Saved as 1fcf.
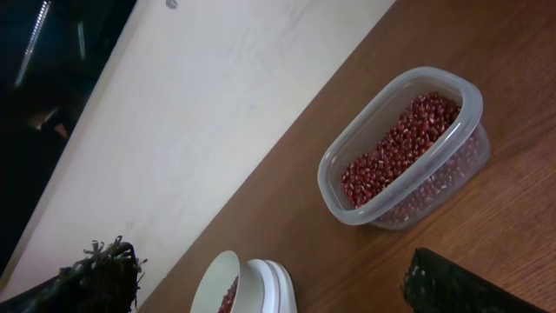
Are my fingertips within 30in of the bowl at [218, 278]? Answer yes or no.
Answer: Yes.
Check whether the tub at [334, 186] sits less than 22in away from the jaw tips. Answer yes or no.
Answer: Yes.
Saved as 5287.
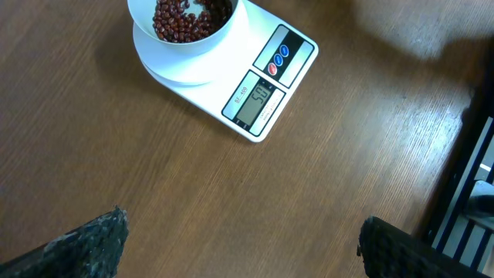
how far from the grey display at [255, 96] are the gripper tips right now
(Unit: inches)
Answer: 9.3in.
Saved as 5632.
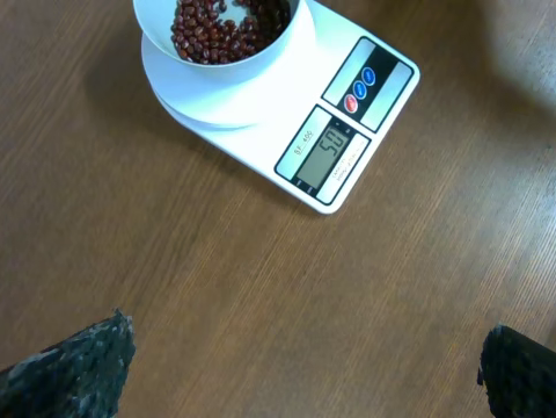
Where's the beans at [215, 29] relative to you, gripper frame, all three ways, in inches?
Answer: Left: 3.1in / up: 2.7in / forward: 10.2in.
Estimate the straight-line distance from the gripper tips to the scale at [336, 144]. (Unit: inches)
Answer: 9.3in.
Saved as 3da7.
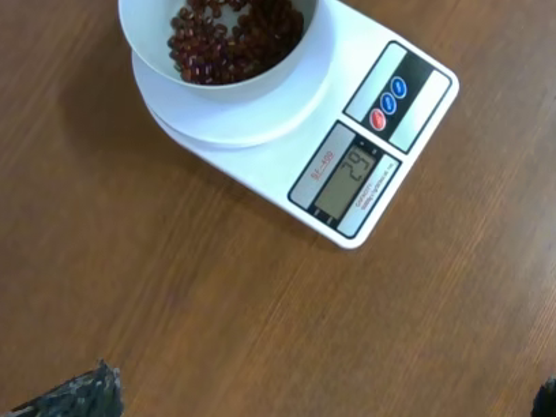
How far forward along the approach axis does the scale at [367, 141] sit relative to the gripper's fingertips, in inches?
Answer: 9.7in.
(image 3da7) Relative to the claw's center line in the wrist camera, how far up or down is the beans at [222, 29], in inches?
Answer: Up: 2.8in.
